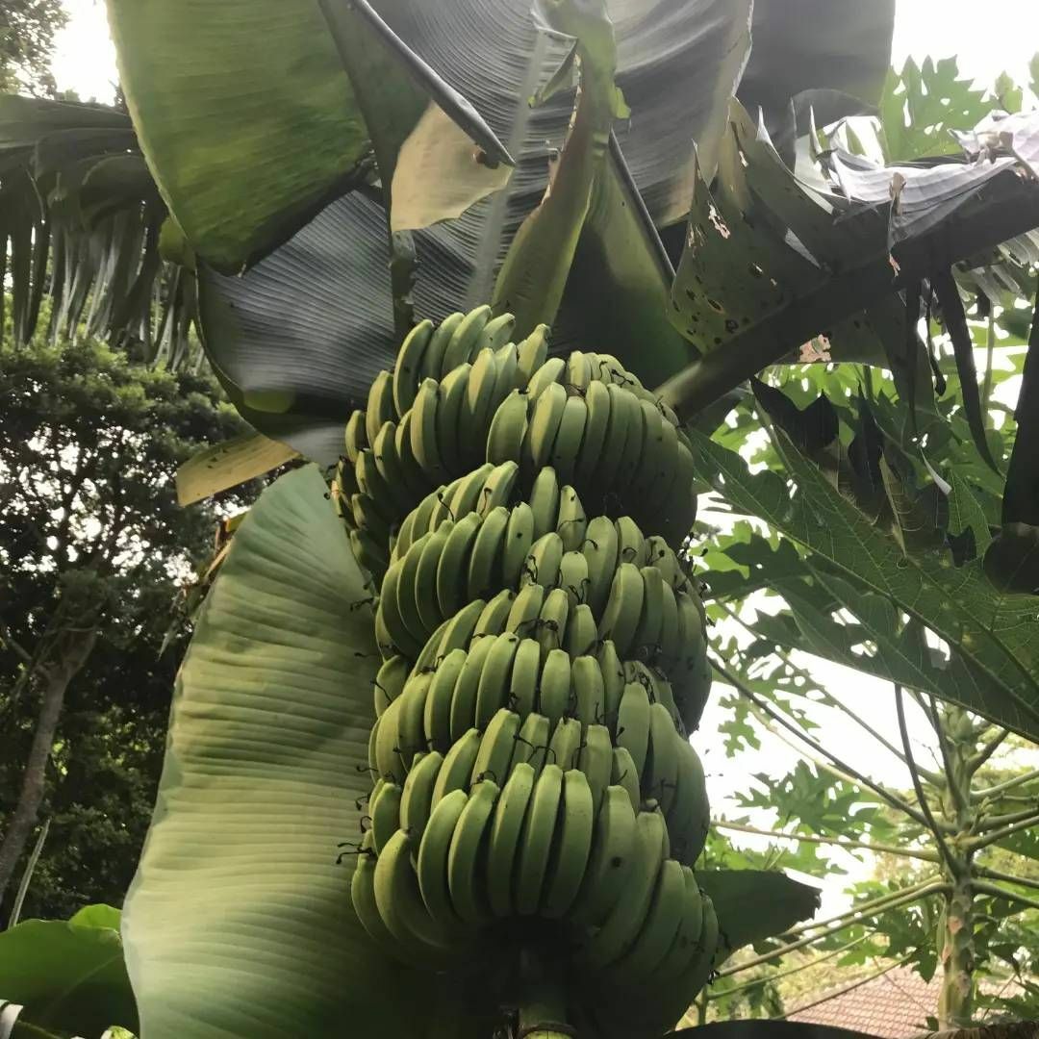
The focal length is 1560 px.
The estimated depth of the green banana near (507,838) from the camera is 1675 millimetres.
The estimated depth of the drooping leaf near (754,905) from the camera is 2219 millimetres.
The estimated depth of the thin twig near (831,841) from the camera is 3067 millimetres.
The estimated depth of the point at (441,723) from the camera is 1809 millimetres.
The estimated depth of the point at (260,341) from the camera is 2500 millimetres.
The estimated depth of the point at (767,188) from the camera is 2131 millimetres.
